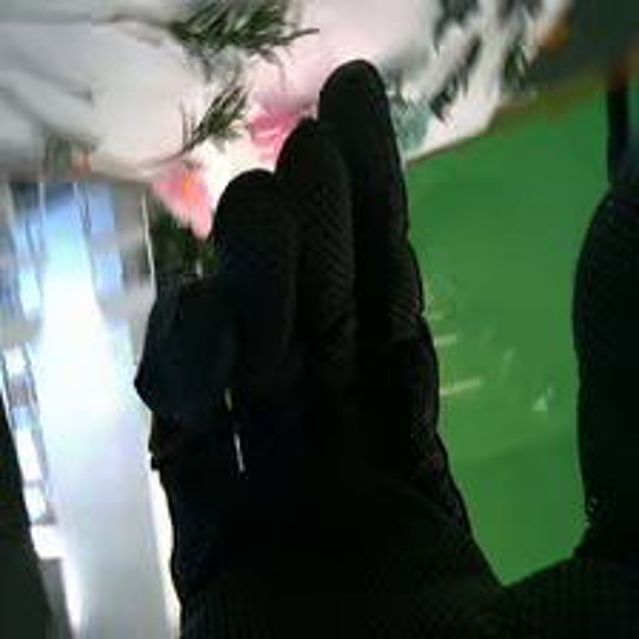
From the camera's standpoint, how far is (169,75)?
0.521ft

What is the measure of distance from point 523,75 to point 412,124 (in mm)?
143

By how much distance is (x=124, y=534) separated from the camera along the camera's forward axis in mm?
2980

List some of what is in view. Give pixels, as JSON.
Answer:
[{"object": "green sprig", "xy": [238, 27]}]

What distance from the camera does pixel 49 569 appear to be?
3.075 m

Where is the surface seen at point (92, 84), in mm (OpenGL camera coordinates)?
(-109, 62, -151)

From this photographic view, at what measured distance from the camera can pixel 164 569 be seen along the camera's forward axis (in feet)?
9.705

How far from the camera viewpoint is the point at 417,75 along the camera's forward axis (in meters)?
0.224

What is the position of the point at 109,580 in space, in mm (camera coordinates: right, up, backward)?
(-2012, -1401, -3020)

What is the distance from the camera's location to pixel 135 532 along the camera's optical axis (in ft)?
9.737

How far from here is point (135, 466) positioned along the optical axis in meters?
2.937

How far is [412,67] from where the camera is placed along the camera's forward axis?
214mm
